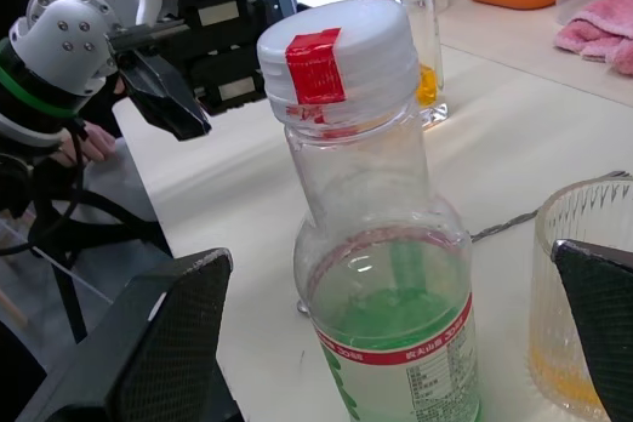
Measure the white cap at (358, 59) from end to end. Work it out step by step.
True size ≈ 3.6 cm
Edge pixels: (266, 81), (414, 47)
Size in pixels = sqrt((414 - 266)^2 + (81 - 47)^2) = 152 px
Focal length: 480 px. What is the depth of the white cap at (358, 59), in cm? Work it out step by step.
Depth = focal length * true size / size in pixels = 480 * 3.6 / 152 = 11.4 cm
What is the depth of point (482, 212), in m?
0.349
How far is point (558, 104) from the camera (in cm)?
44.4
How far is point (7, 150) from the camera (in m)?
0.318
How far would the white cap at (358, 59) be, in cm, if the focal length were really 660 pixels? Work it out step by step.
Depth = focal length * true size / size in pixels = 660 * 3.6 / 152 = 15.6 cm
